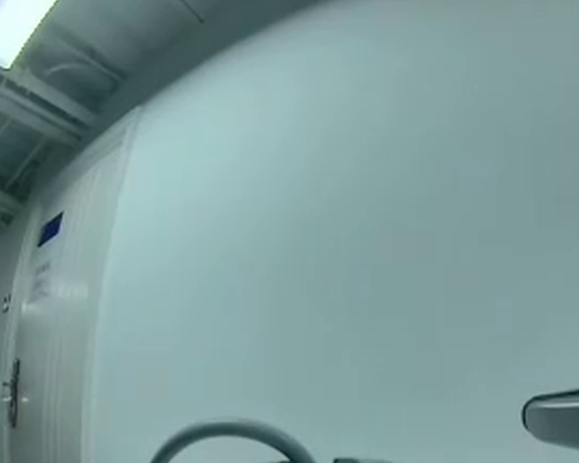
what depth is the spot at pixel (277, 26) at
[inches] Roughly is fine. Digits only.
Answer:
38
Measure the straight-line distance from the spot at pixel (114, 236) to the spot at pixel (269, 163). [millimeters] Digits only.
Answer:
586
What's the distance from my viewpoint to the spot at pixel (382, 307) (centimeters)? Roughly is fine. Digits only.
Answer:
48
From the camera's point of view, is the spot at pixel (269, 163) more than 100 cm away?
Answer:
nope
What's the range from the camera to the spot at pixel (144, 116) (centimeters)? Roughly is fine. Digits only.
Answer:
119
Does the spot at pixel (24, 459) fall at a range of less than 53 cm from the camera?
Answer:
nope
